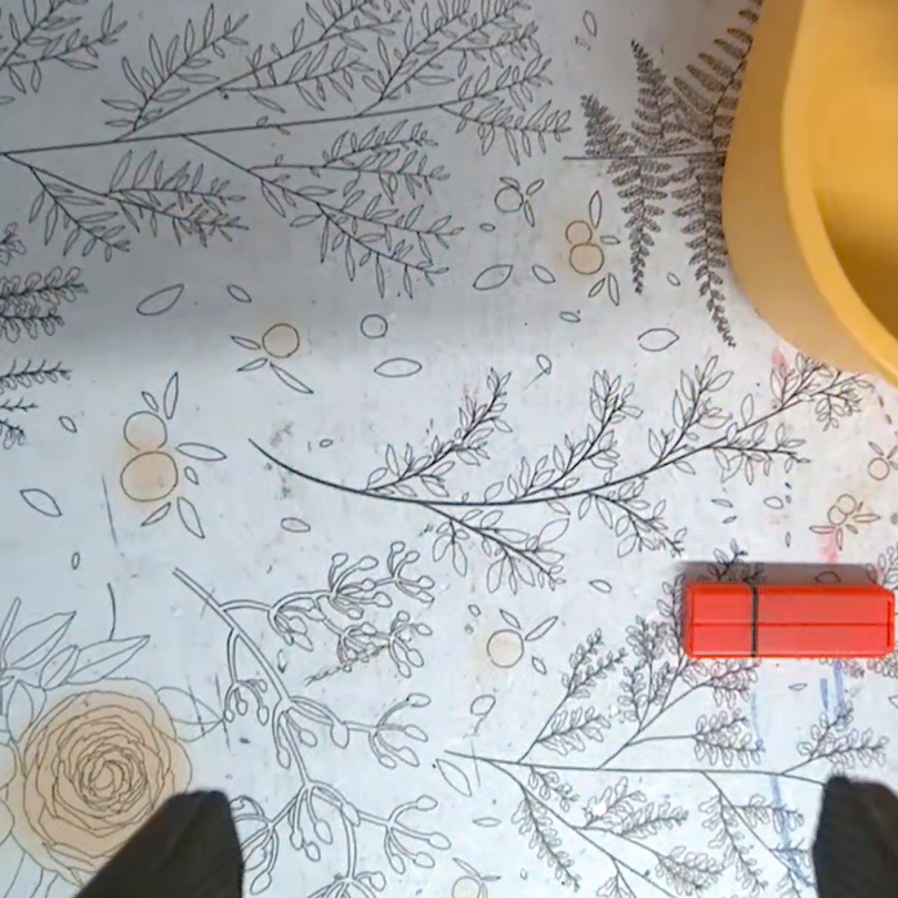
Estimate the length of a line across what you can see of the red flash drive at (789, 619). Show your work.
Real span: about 5.5 cm
Edges: (686, 619), (894, 619)
Apparent span = 894 - 686 = 208 px
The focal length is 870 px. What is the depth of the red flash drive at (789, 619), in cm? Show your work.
Depth = focal length * real span / apparent span = 870 * 5.5 / 208 = 23.0 cm
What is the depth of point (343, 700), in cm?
20.9
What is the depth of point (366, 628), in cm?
21.1
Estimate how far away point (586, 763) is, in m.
0.217
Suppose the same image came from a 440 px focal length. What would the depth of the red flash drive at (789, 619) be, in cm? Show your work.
Depth = focal length * real span / apparent span = 440 * 5.5 / 208 = 11.6 cm
